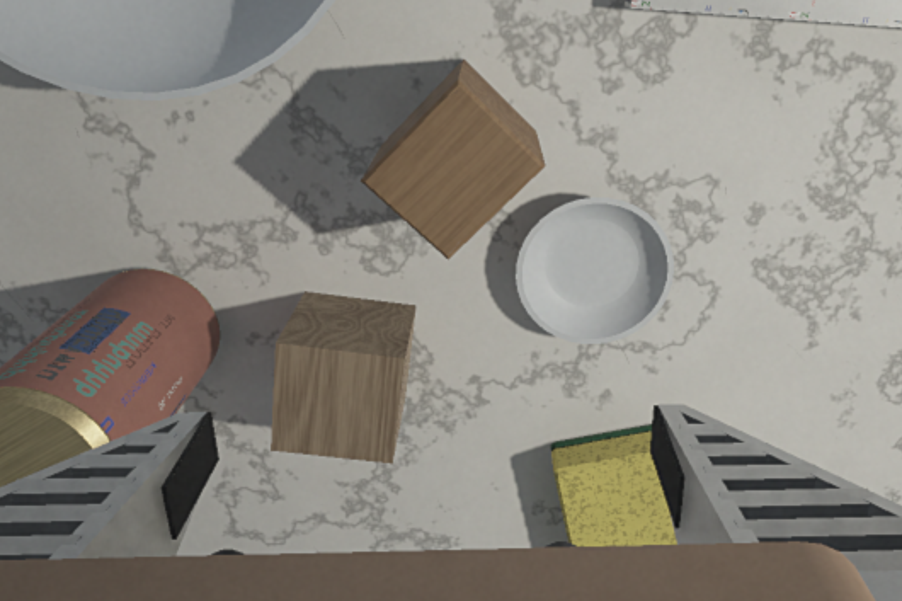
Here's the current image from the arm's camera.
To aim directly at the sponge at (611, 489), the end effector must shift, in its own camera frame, down.
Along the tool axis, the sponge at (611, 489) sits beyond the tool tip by 216 millimetres.
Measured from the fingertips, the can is 217 millimetres away.
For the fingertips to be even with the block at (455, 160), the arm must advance 176 millimetres.
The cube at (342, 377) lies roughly 220 millimetres from the fingertips.
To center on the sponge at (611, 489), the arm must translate right.
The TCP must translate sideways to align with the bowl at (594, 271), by 62 millimetres right.
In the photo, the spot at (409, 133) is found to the left of the gripper.
